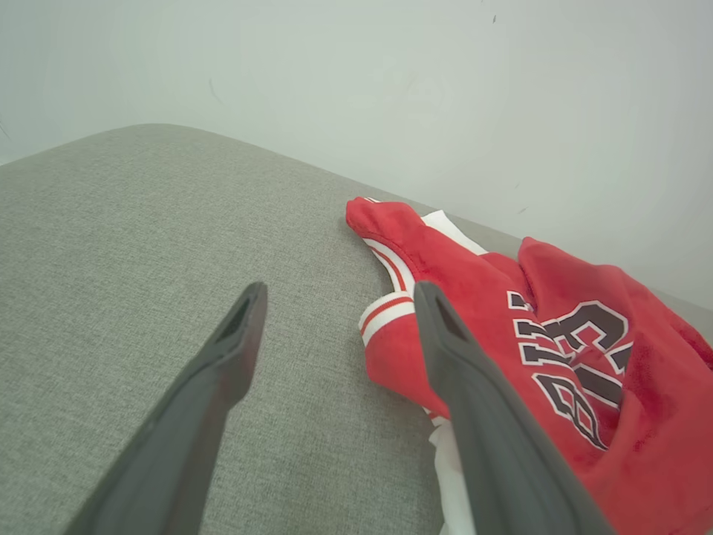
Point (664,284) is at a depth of 28 in.
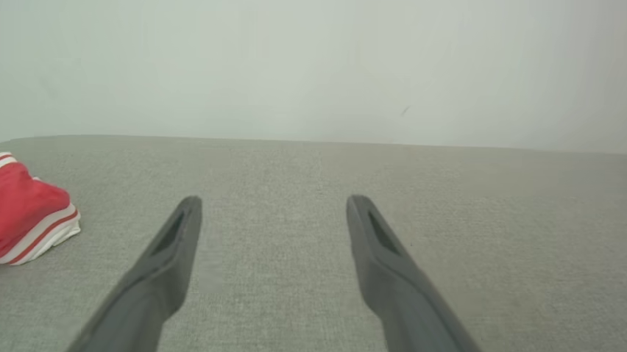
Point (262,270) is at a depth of 9 in.
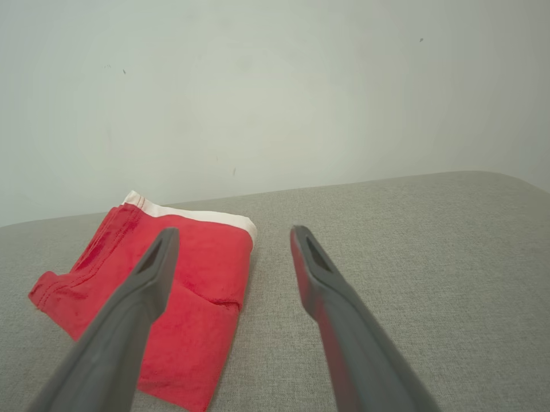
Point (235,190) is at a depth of 26 in.
